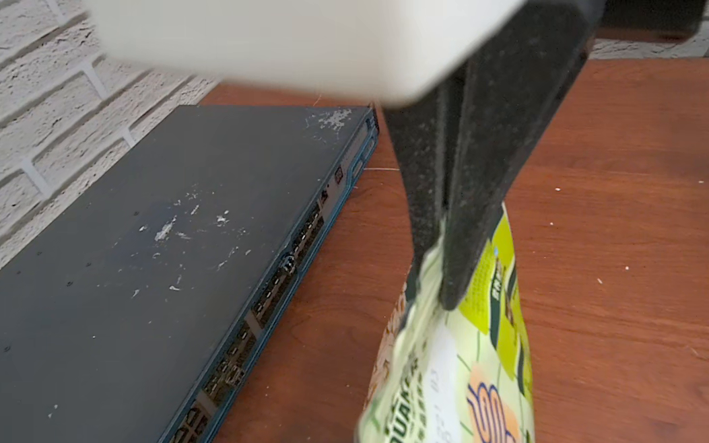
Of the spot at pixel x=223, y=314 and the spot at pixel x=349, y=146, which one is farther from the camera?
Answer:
the spot at pixel x=349, y=146
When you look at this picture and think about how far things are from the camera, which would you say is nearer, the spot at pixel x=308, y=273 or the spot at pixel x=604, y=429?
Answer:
the spot at pixel x=604, y=429
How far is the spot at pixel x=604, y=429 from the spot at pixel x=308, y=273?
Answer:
256 mm
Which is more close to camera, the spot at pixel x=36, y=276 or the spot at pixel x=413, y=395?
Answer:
the spot at pixel x=413, y=395
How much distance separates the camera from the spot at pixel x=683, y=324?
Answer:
303 mm
